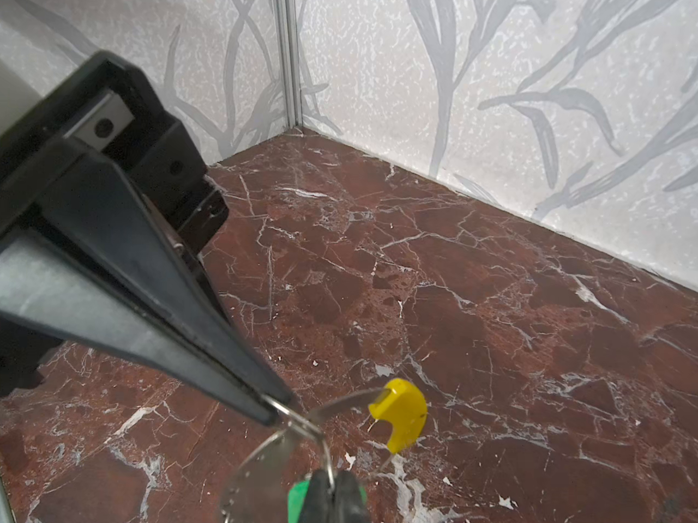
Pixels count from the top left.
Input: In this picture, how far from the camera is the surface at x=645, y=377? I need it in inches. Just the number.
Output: 16.4
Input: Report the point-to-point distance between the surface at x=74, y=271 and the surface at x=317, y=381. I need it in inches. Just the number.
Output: 13.4
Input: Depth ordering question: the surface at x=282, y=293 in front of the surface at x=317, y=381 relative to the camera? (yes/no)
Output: no
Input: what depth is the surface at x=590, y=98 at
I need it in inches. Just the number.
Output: 20.9
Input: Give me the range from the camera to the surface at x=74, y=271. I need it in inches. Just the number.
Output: 3.4
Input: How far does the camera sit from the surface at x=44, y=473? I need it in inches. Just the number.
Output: 12.8
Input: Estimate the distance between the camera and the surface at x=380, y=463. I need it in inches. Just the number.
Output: 13.5
